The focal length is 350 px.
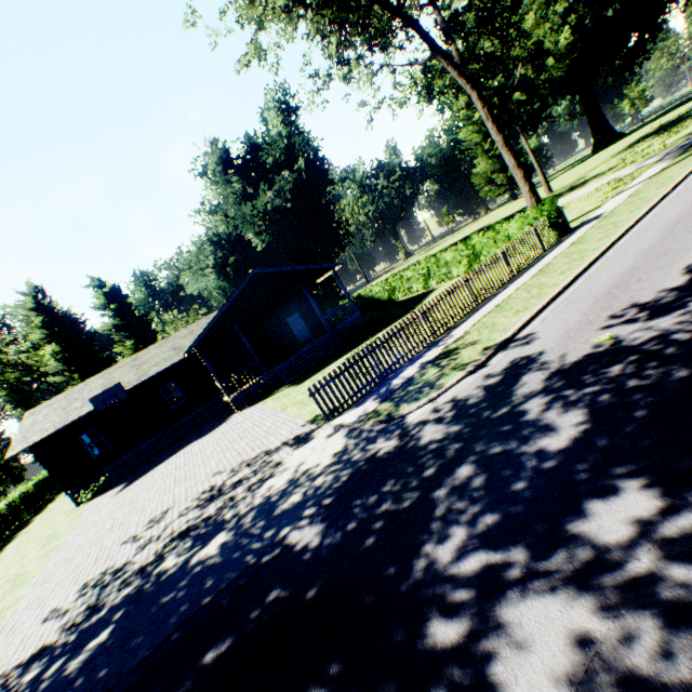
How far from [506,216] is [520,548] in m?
47.8

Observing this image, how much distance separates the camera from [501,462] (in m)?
5.05

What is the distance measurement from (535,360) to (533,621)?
5.22m

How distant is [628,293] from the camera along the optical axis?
25.2 ft

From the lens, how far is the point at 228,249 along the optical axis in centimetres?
3650

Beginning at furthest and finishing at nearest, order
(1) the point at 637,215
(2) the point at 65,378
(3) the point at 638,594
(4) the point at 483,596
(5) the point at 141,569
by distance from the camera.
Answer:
(2) the point at 65,378, (1) the point at 637,215, (5) the point at 141,569, (4) the point at 483,596, (3) the point at 638,594

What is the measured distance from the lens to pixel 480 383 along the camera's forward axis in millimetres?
7566

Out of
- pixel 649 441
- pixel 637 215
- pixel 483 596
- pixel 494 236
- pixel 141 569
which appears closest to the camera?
pixel 483 596

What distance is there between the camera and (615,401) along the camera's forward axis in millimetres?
4934

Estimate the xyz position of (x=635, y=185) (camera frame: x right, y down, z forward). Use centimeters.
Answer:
(1471, -816, 1759)

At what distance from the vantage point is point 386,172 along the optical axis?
77438mm

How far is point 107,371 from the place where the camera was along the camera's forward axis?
25.4 meters

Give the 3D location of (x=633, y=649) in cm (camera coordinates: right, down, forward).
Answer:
(213, 225, 257)

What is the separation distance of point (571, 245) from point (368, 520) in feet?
44.3

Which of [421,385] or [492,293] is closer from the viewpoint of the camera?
[421,385]

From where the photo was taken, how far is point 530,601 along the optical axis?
3.22 meters

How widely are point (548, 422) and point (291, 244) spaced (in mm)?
37023

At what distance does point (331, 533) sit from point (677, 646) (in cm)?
420

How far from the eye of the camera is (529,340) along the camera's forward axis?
8289 mm

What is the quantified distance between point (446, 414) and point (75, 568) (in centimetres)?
1263

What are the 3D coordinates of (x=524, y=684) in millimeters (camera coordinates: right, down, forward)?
(1404, 2660, 2715)

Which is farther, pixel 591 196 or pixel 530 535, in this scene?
pixel 591 196

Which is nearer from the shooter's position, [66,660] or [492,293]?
[66,660]
